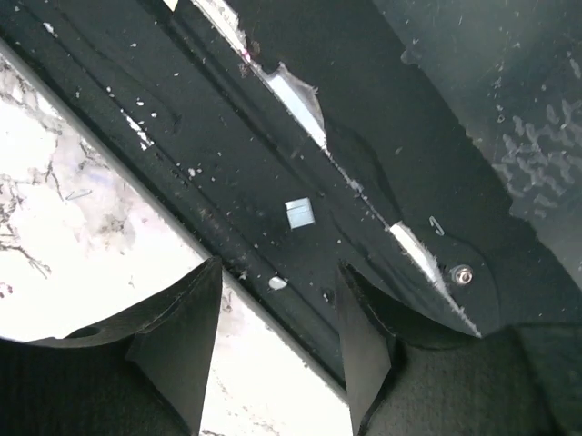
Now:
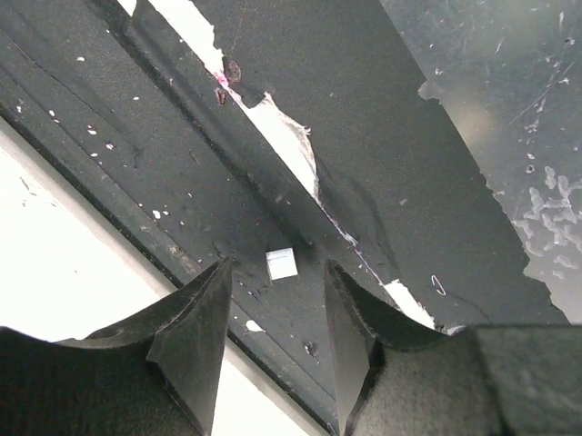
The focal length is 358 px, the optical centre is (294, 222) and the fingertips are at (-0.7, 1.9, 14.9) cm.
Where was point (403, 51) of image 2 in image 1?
[385, 26]
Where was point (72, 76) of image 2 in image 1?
[126, 59]
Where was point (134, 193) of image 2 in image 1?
[173, 154]
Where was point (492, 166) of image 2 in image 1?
[469, 117]
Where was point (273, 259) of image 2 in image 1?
[292, 209]
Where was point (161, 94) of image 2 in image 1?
[196, 70]
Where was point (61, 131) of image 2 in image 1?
[114, 104]
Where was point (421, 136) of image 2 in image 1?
[407, 94]
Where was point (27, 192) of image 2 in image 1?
[85, 156]
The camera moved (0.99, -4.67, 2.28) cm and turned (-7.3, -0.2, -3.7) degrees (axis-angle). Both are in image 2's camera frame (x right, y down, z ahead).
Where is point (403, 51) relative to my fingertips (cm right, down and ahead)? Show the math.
In image 1: (385, 26)
Lens distortion: small
Corrected for the turn = (385, 26) rotated by (7.3, 0.2, 3.7) degrees = (409, -31)
Disparity in y = -31 - 51 = -82 px
Pixels from centre = -31 - 222 = -253 px
Depth = (focal length * move down - pixels from centre * move ahead) / disparity = (358 * (-4.67) - (-253) * 2.28) / (-82) = (-1671.86 - (-576.84)) / (-82) = -1095.02 / (-82) = 13.4 cm
Right of the camera = (x - centre x) * depth / focal length = (403 - 294) * 13.4 / 358 = 4.1 cm
Down from the camera = (y - centre y) * depth / focal length = (51 - 222) * 13.4 / 358 = -6.4 cm
Offset = (right, down, depth) - fingertips = (4.1, -6.4, 13.4) - (-0.7, 1.9, 14.9) = (4.8, -8.3, -1.5) cm
Between the fingers? no
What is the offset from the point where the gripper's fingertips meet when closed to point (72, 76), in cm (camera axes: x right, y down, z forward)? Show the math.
In image 1: (126, 59)
Lens distortion: small
Corrected for the turn = (126, 59) rotated by (7.3, 0.2, 3.7) degrees = (129, -11)
Disparity in y = -11 - 76 = -87 px
Pixels from centre = -11 - 222 = -233 px
Depth = (focal length * move down - pixels from centre * move ahead) / disparity = (358 * (-4.67) - (-233) * 2.28) / (-87) = (-1671.86 - (-531.24)) / (-87) = -1140.62 / (-87) = 13.1 cm
Right of the camera = (x - centre x) * depth / focal length = (72 - 294) * 13.1 / 358 = -8.1 cm
Down from the camera = (y - centre y) * depth / focal length = (76 - 222) * 13.1 / 358 = -5.3 cm
Offset = (right, down, depth) - fingertips = (-8.1, -5.3, 13.1) - (-0.7, 1.9, 14.9) = (-7.4, -7.2, -1.8) cm
Between the fingers? no
